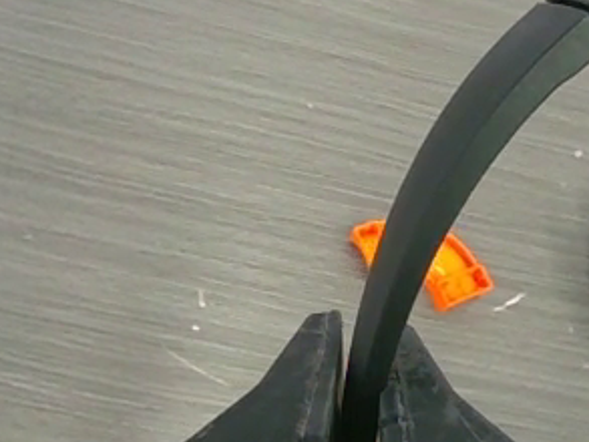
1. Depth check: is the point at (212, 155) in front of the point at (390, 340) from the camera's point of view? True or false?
false
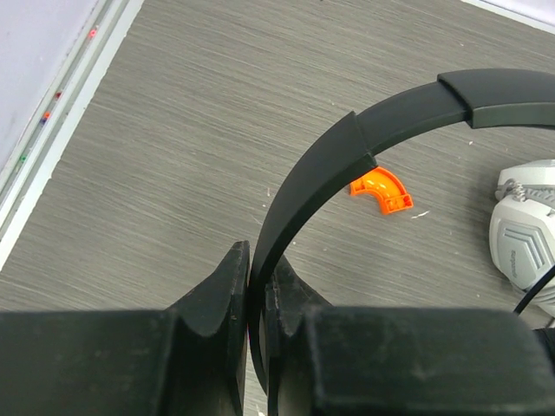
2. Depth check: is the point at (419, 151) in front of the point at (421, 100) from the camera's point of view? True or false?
false
